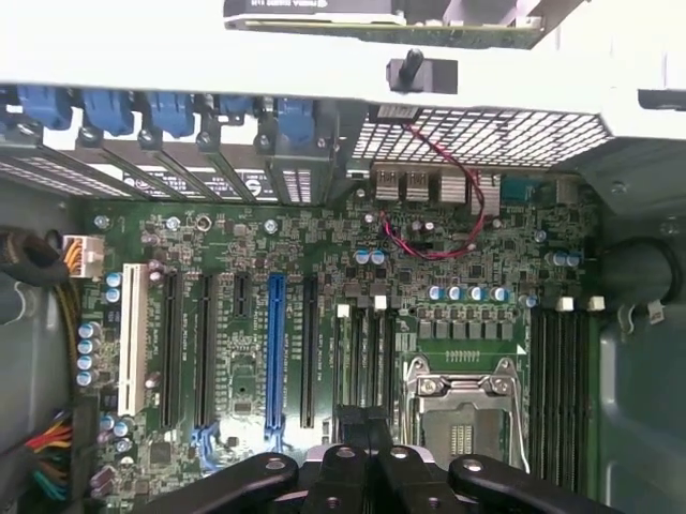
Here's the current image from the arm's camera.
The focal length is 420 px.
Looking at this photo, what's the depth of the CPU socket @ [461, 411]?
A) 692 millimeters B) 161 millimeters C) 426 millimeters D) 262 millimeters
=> D) 262 millimeters
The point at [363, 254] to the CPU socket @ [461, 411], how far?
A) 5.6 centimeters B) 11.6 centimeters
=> B) 11.6 centimeters
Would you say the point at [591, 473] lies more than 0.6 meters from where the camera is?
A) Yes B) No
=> B) No
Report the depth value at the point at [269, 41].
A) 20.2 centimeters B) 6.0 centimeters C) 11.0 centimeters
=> C) 11.0 centimeters
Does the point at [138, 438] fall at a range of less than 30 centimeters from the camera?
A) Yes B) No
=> A) Yes
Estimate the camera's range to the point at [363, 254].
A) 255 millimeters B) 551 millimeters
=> A) 255 millimeters
